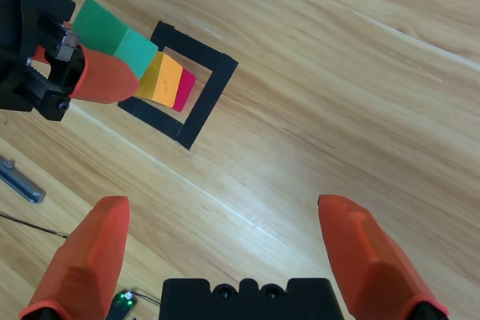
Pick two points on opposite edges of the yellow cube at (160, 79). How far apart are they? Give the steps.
Actual span ~ 3.8 cm
Opposite edges: (154, 100), (168, 56)
Apparent span = sqrt((168 - 154)**2 + (100 - 56)**2) = 46 px
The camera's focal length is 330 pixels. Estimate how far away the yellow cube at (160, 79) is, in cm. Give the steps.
Depth = focal length * actual span / apparent span = 330 * 3.8 / 46 = 27.3 cm
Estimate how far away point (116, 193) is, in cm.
38.0
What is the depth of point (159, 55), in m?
0.27
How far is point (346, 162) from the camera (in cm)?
30.5
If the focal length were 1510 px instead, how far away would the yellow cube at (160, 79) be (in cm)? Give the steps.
Depth = focal length * actual span / apparent span = 1510 * 3.8 / 46 = 124.7 cm
